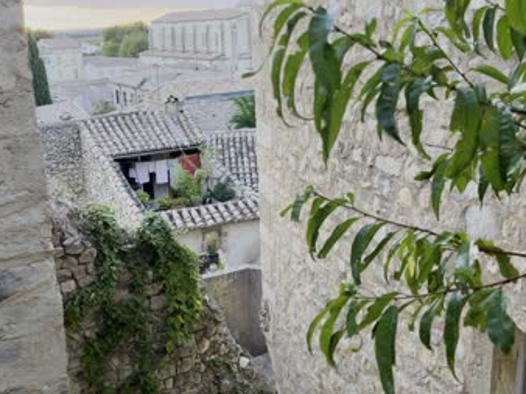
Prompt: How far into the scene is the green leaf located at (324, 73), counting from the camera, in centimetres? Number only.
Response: 93.7

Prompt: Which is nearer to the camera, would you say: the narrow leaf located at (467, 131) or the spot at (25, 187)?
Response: narrow leaf located at (467, 131)

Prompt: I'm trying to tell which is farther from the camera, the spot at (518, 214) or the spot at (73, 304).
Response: spot at (73, 304)

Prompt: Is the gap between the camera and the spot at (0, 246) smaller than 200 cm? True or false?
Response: true

